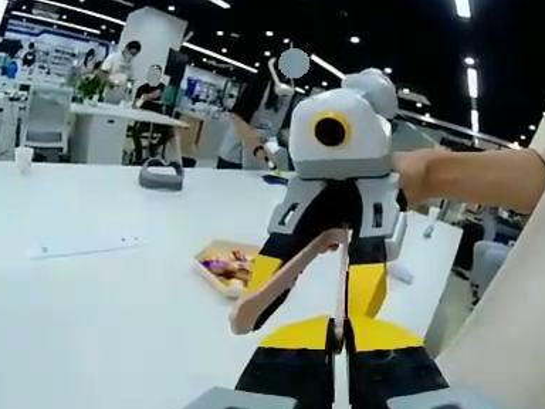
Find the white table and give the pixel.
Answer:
[43, 311]

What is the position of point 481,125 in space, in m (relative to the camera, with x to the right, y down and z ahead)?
(4.141, -1.542, 4.814)

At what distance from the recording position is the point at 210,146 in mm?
4906

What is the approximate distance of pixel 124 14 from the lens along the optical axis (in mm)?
4750

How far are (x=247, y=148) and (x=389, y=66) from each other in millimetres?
4577

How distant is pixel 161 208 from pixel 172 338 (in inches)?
20.90

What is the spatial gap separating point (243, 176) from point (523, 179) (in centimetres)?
135.9

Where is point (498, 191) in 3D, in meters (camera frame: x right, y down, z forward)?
(0.255, -0.010, 0.272)

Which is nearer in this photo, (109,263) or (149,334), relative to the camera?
(149,334)

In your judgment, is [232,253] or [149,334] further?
[232,253]

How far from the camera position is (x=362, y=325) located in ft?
0.33

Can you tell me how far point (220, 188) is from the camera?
1.24m

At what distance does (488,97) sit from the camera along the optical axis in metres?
4.30

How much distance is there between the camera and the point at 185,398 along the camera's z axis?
0.31 metres

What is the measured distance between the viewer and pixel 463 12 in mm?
1955

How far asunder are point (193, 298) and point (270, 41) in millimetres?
5823

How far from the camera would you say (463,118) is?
15.912ft

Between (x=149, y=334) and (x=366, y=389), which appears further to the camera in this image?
(x=149, y=334)
